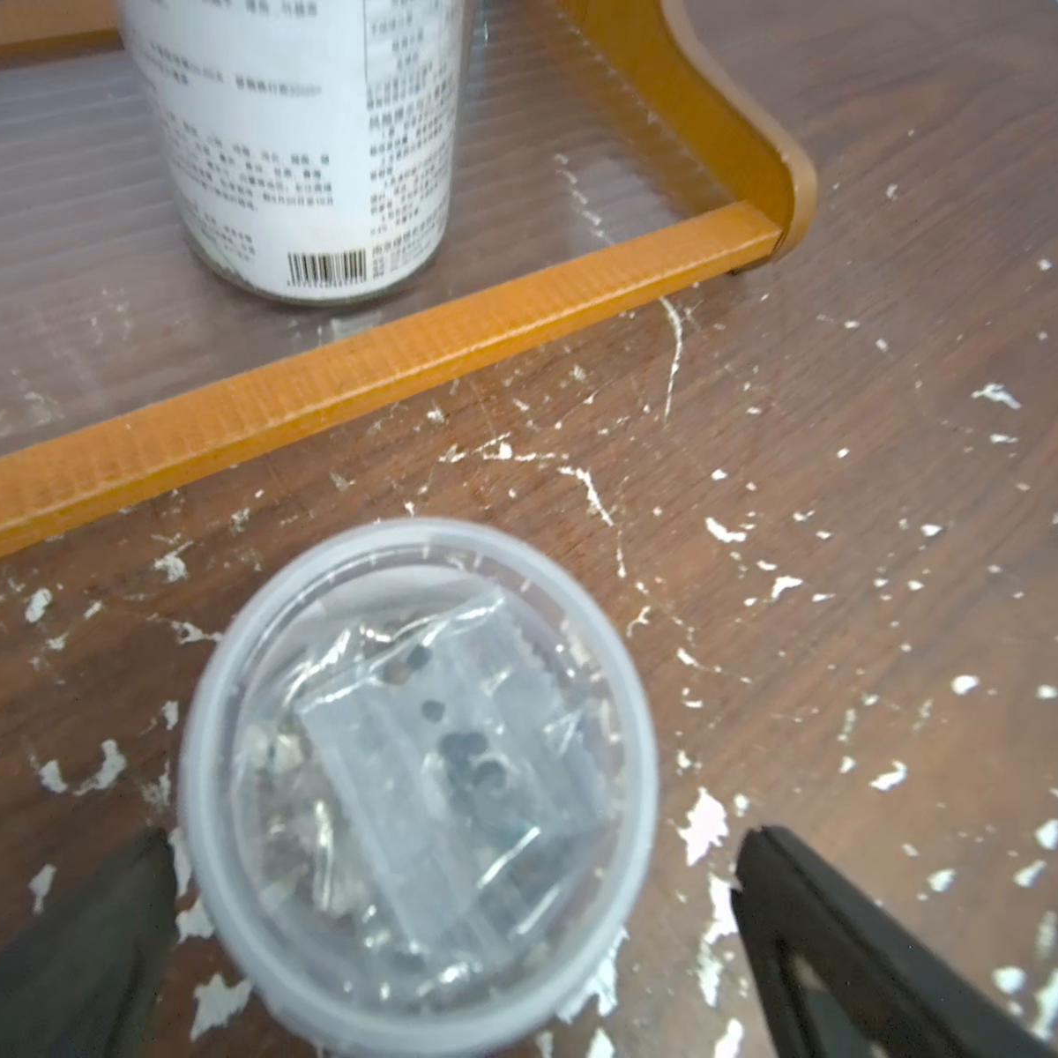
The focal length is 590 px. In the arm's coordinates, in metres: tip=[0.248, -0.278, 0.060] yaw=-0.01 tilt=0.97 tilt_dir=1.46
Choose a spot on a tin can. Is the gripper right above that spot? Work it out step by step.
Tin can: pixel (303, 97)
Where the gripper would land: (448, 857)
Gap right in the picture ≈ -0.033 m
Gap up in the picture ≈ 0.132 m
Picture right, in the arm's axes = (cos(yaw), sin(yaw)) = (cos(-0.01), sin(-0.01)) = (1.000, -0.010)
Picture up, in the arm's axes = (-sin(yaw), cos(yaw)) = (0.010, 1.000)
Move = gap right · picture right + gap up · picture up = -0.033 · (1.000, -0.010) + 0.132 · (0.010, 1.000) = (-0.032, 0.132) m
New position = tip + move = (0.248, -0.278) + (-0.032, 0.132) = (0.216, -0.146) m
Length of the move = √((-0.032)² + 0.132²) = 0.136 m
Lined up (within 0.02 m)? 0.136 ≥ 0.02, so no
